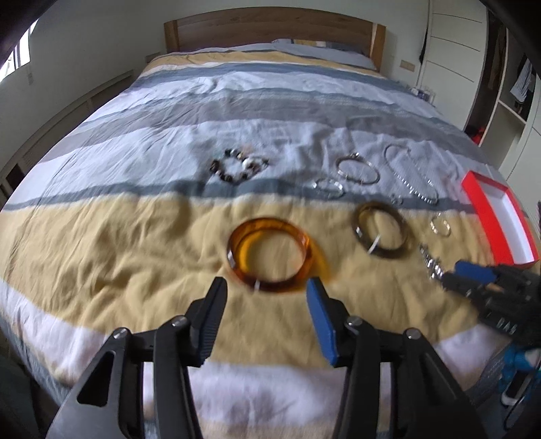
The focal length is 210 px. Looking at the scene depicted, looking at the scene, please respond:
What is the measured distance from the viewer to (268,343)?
0.137 meters

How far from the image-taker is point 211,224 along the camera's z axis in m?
0.207

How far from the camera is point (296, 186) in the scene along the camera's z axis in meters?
0.241

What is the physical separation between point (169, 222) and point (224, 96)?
1.394 ft

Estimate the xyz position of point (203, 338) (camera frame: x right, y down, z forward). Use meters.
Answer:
(-0.025, 0.043, 0.070)

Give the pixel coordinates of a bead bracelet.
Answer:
(237, 165)

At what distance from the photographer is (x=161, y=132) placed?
0.334 meters

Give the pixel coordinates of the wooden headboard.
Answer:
[271, 29]

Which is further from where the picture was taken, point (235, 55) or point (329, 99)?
point (235, 55)

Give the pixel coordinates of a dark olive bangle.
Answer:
[381,229]

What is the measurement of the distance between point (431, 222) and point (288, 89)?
0.525 m

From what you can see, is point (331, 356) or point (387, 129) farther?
point (387, 129)

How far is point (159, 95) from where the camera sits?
0.552 meters

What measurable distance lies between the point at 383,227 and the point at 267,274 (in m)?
0.145

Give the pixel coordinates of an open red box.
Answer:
(497, 215)

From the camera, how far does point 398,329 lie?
5.48 inches

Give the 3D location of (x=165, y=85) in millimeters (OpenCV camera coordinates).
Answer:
(-452, -630, 677)

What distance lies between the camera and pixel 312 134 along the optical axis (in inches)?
12.78

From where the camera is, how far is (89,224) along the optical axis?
19.5cm

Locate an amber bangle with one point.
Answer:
(268, 254)

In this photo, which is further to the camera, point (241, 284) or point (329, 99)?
point (329, 99)

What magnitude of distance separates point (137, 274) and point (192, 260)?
0.193ft
